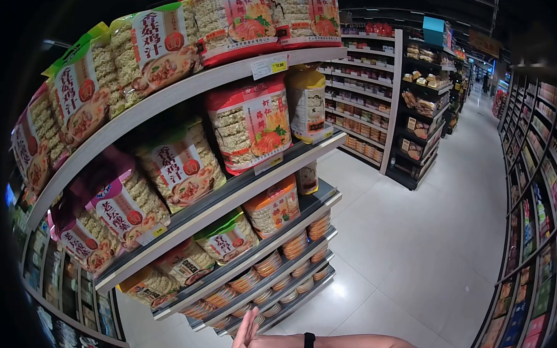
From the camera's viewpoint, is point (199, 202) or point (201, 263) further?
point (201, 263)

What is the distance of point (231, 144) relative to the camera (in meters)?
0.439

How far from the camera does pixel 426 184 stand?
1941mm

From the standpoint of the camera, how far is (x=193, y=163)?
43.8cm

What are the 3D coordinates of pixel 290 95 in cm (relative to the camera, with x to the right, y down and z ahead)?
(3.0, -23.3, 54.1)

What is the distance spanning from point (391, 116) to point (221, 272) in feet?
6.805

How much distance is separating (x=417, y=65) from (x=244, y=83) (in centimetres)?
192.2

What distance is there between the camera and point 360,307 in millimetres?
1193

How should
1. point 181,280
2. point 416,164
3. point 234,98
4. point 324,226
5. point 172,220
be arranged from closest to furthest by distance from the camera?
point 234,98, point 172,220, point 181,280, point 324,226, point 416,164

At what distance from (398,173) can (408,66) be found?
133.6 centimetres

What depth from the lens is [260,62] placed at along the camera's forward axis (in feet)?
1.139

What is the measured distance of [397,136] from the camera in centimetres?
186.2

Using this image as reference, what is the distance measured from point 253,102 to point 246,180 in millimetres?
209

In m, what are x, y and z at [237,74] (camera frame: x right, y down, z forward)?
(-0.085, -0.198, 0.344)

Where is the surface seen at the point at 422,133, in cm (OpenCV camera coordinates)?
(144.0, -44.6, 153.7)

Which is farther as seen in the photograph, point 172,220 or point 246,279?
point 246,279

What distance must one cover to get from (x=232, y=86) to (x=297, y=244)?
0.753m

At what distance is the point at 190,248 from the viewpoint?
53.8 cm

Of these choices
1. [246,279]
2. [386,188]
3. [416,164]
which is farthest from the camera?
[386,188]

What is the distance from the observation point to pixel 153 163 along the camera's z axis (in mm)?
389

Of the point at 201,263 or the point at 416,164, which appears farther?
the point at 416,164

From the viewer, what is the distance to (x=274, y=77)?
416mm

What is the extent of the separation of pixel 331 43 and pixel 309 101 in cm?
18.4
